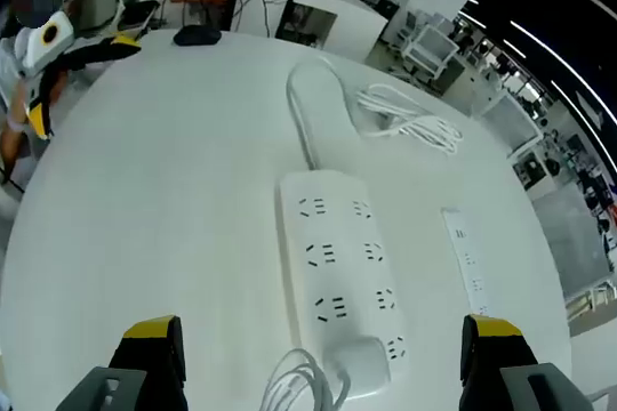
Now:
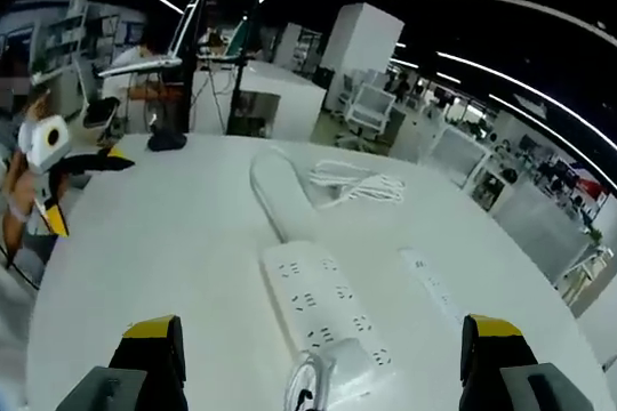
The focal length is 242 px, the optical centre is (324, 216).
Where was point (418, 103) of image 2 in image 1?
[479, 62]
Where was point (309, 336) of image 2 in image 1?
[316, 303]
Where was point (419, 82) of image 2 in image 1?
[484, 42]
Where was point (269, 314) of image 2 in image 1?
[273, 259]
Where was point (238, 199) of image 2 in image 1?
[267, 106]
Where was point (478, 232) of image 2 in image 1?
[518, 215]
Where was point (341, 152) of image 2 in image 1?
[396, 81]
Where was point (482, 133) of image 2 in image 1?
[535, 114]
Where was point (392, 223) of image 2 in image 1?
[440, 175]
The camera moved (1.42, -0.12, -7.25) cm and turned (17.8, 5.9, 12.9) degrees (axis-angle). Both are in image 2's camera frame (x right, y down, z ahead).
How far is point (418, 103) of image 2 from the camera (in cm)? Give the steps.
Same point in image 1: (479, 62)
Lens distortion: too large to triangulate
Estimated depth ~ 423.7 cm
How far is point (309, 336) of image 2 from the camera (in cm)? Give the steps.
Same point in image 1: (316, 303)
Lens distortion: too large to triangulate
Estimated depth ~ 21.8 cm
